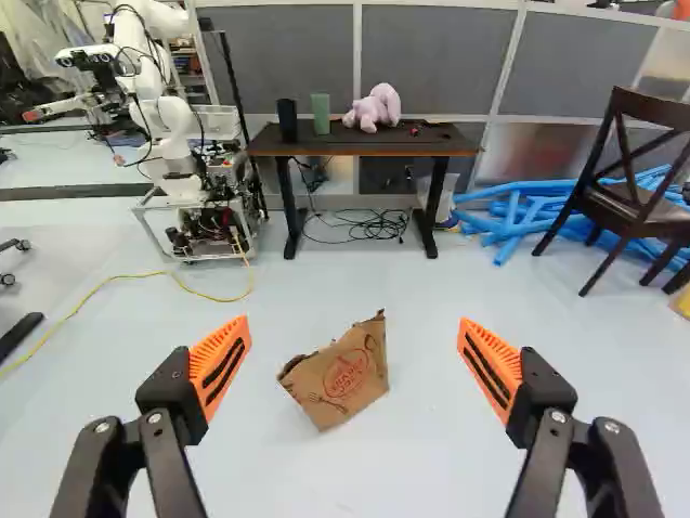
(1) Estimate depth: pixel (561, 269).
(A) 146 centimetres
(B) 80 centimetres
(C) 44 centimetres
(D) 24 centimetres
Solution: (A)
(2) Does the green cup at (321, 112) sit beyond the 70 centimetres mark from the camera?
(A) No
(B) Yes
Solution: (B)
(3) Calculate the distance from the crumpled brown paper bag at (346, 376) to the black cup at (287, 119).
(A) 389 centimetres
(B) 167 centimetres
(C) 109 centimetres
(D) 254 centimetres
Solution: (C)
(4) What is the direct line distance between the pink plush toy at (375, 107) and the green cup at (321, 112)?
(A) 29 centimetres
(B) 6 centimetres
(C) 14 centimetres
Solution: (A)
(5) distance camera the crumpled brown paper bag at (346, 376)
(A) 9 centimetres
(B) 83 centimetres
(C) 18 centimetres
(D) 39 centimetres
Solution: (B)
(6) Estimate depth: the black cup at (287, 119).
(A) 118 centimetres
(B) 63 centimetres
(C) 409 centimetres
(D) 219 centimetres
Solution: (A)
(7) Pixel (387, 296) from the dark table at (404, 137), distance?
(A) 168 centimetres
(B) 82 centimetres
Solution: (B)
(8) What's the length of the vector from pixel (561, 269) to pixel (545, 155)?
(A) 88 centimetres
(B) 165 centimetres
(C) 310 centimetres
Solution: (A)
